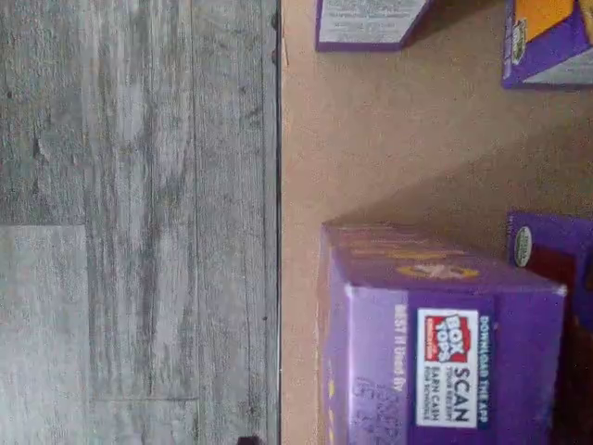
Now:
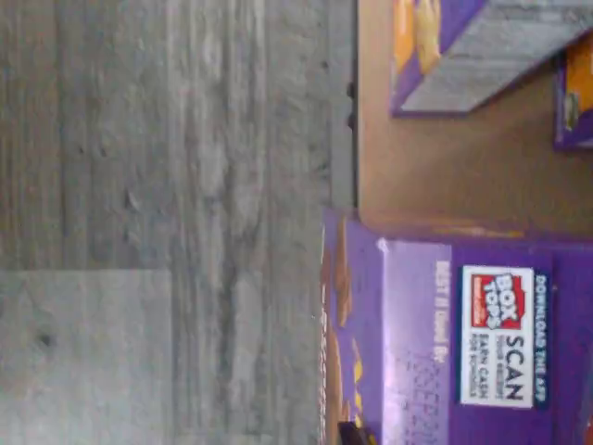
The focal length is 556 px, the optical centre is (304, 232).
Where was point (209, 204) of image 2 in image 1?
[128, 152]
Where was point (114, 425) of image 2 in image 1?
[28, 391]
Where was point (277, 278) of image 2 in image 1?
[204, 234]
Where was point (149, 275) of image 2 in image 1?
[61, 231]
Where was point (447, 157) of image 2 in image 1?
[377, 96]
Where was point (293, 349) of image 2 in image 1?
[221, 310]
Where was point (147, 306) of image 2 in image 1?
[61, 264]
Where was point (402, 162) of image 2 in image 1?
[328, 102]
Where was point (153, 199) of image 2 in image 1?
[65, 146]
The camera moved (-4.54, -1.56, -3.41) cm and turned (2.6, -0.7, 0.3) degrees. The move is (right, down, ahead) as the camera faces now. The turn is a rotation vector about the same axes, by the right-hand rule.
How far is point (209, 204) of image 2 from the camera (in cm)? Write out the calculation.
In image 1: (128, 152)
Lens distortion: small
With the camera's turn undone = (128, 152) rotated by (-2.6, 0.7, -0.3) degrees = (136, 179)
Shift in x = 136 - 209 = -73 px
Pixels from centre = 136 - 304 = -168 px
Depth = (focal length * move right - pixels from centre * move ahead) / shift = (556 * (-4.54) - (-168) * (-3.41)) / (-73) = (-2524.24 - 572.88) / (-73) = -3097.12 / (-73) = 42.4 cm
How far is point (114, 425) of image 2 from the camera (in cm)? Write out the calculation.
In image 1: (28, 391)
Lens distortion: small
With the camera's turn undone = (28, 391) rotated by (-2.6, 0.7, -0.3) degrees = (33, 419)
Shift in x = 33 - 114 = -81 px
Pixels from centre = 33 - 304 = -271 px
Depth = (focal length * move right - pixels from centre * move ahead) / shift = (556 * (-4.54) - (-271) * (-3.41)) / (-81) = (-2524.24 - 924.11) / (-81) = -3448.35 / (-81) = 42.6 cm
